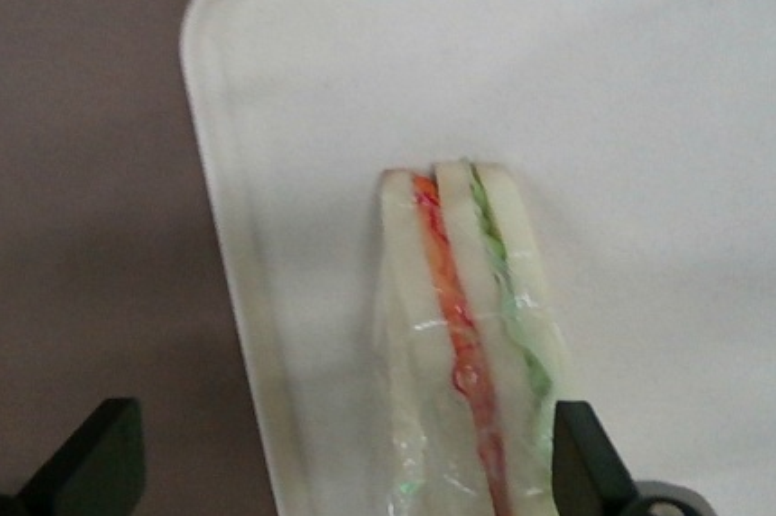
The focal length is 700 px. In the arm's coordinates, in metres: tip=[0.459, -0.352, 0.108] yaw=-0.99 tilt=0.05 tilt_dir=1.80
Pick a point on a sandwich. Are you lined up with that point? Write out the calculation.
Sandwich: at (464, 359)
Where the gripper would land: (381, 298)
Error right in the picture: about 0.029 m
Error up in the picture: about -0.011 m
Picture right, in the arm's axes = (cos(yaw), sin(yaw)) = (cos(-0.99), sin(-0.99)) = (0.549, -0.836)
Picture up, in the arm's axes = (-sin(yaw), cos(yaw)) = (0.836, 0.549)
Move = error right * picture right + error up * picture up = 0.029 * (0.549, -0.836) + (-0.011) * (0.836, 0.549) = (0.007, -0.030) m
Goal = tip + move = (0.459, -0.352) + (0.007, -0.030) = (0.466, -0.382) m
Length of the move = sqrt(0.007^2 + (-0.030)^2) = 0.031 m
Lined up (within 0.02 m)? 0.031 >= 0.02, so no
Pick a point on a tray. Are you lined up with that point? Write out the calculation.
Tray: at (724, 197)
Where the gripper would land: (381, 298)
Error right in the picture: about 0.127 m
Error up in the picture: about 0.033 m
Picture right, in the arm's axes = (cos(yaw), sin(yaw)) = (cos(-0.99), sin(-0.99)) = (0.549, -0.836)
Picture up, in the arm's axes = (-sin(yaw), cos(yaw)) = (0.836, 0.549)
Move = error right * picture right + error up * picture up = 0.127 * (0.549, -0.836) + 0.033 * (0.836, 0.549) = (0.097, -0.088) m
Goal = tip + move = (0.459, -0.352) + (0.097, -0.088) = (0.556, -0.440) m
Length of the move = sqrt(0.097^2 + (-0.088)^2) = 0.131 m
Lined up (within 0.02 m)? 0.131 >= 0.02, so no
